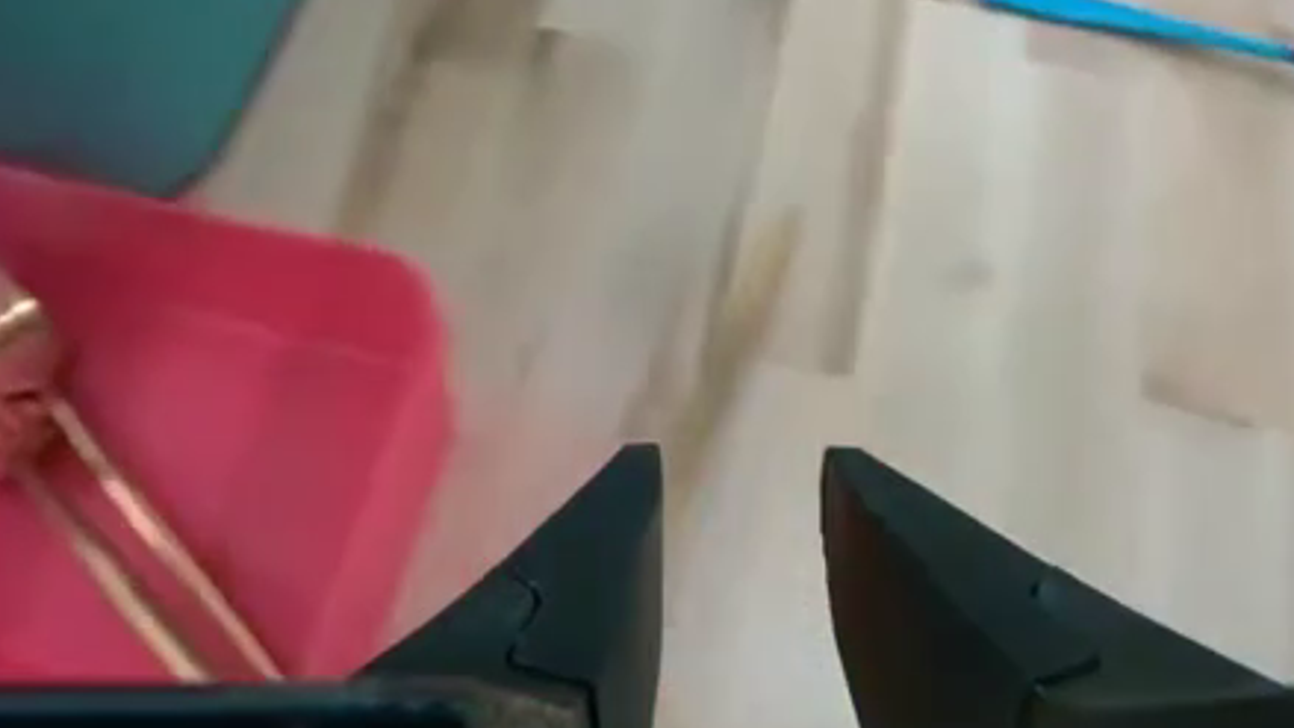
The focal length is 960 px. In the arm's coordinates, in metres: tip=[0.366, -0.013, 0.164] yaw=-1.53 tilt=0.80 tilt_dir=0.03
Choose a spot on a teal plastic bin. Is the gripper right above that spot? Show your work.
Teal plastic bin: at (69, 63)
Going straight down, the gripper lands at: (693, 659)
Gap right in the picture ≈ -0.162 m
Gap up in the picture ≈ 0.137 m
Picture right, in the arm's axes = (cos(yaw), sin(yaw)) = (cos(-1.53), sin(-1.53)) = (0.041, -0.999)
Picture up, in the arm's axes = (-sin(yaw), cos(yaw)) = (0.999, 0.041)
Move = gap right · picture right + gap up · picture up = -0.162 · (0.041, -0.999) + 0.137 · (0.999, 0.041) = (0.130, 0.167) m
Goal = tip + move = (0.366, -0.013) + (0.130, 0.167) = (0.496, 0.154) m
Length of the move = √(0.130² + 0.167²) = 0.212 m
Lined up (within 0.02 m)? 0.212 ≥ 0.02, so no
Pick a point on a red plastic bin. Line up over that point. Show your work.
Red plastic bin: at (257, 337)
Going straight down, the gripper lands at: (693, 659)
Gap right in the picture ≈ -0.135 m
Gap up in the picture ≈ 0.096 m
Picture right, in the arm's axes = (cos(yaw), sin(yaw)) = (cos(-1.53), sin(-1.53)) = (0.041, -0.999)
Picture up, in the arm's axes = (-sin(yaw), cos(yaw)) = (0.999, 0.041)
Move = gap right · picture right + gap up · picture up = -0.135 · (0.041, -0.999) + 0.096 · (0.999, 0.041) = (0.090, 0.139) m
Goal = tip + move = (0.366, -0.013) + (0.090, 0.139) = (0.456, 0.126) m
Length of the move = √(0.090² + 0.139²) = 0.166 m
Lined up to begin with (within 0.02 m)? 0.166 ≥ 0.02, so no
